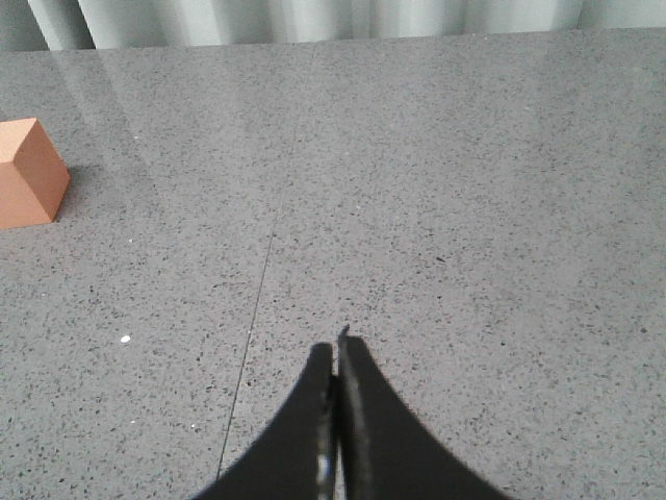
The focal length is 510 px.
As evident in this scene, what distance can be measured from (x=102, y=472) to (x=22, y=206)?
0.230 m

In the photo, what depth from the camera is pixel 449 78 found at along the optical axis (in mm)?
538

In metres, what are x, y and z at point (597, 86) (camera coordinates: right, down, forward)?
(0.261, -0.147, 0.504)

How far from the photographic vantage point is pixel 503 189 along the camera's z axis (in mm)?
405

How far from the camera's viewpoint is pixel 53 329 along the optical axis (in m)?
0.336

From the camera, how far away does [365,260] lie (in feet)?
1.182

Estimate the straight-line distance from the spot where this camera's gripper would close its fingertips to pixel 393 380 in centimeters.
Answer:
18.6

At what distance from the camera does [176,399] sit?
0.966ft

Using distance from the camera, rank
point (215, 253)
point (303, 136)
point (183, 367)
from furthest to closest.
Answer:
point (303, 136) > point (215, 253) > point (183, 367)

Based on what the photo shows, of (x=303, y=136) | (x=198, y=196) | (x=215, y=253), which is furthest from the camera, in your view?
(x=303, y=136)

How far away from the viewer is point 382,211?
39.6cm

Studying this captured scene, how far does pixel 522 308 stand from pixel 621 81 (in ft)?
1.042

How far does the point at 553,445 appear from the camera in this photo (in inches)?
10.30

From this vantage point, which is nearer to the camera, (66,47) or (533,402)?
(533,402)

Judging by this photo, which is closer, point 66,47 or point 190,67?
point 190,67

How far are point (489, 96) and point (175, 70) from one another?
0.350 m

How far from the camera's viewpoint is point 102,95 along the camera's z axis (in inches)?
22.14

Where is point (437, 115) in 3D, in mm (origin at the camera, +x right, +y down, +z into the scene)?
(103, -117, 488)

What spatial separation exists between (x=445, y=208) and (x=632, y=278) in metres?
0.131

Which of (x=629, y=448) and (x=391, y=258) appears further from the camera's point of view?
(x=391, y=258)

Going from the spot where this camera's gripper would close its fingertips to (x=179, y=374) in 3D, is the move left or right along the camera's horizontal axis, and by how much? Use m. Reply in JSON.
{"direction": "left", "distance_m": 0.092}

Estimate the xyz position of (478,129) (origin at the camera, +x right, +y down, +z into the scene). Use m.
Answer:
(0.135, -0.098, 0.467)

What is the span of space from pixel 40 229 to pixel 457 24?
506 mm

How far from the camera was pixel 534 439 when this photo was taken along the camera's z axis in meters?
0.264

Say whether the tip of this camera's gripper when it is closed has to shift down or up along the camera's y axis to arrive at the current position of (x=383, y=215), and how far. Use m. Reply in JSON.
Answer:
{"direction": "up", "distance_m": 0.049}

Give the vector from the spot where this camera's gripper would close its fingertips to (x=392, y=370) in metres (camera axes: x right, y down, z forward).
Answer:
(0.034, 0.045, 0.181)

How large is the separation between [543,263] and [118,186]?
1.132 feet
